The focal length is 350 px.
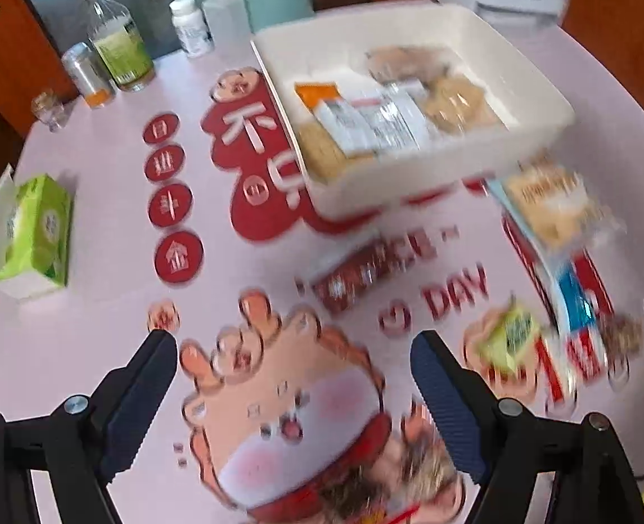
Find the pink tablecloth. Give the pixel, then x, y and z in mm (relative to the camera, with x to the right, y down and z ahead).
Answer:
[95, 313], at (-235, 57, 305)

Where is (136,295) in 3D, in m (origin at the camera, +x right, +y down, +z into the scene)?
(-0.185, 0.036, 0.312)

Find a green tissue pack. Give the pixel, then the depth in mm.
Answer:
(34, 234), 273 mm

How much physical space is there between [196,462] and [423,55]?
1.636 feet

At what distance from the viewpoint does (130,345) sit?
292 mm

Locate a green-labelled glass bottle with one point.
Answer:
(121, 43)

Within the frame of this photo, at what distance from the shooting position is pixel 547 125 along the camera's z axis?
277mm

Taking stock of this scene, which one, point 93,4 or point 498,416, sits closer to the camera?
point 498,416

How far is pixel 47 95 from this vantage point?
382 millimetres

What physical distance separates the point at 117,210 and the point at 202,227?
0.122m

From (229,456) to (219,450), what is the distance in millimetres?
10

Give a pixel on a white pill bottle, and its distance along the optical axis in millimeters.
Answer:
(191,26), 407 millimeters

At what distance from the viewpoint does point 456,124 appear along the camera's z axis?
35.1 centimetres

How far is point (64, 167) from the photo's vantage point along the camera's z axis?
1.286 feet

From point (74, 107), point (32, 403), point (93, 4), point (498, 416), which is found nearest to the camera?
point (498, 416)

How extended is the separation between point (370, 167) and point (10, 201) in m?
0.395

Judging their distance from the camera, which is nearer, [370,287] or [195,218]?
[370,287]

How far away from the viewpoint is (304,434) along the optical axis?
260mm

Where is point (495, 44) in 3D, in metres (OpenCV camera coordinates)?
(0.238, -0.278, 0.348)

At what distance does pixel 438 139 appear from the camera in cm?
34.0

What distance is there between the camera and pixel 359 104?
0.342 meters
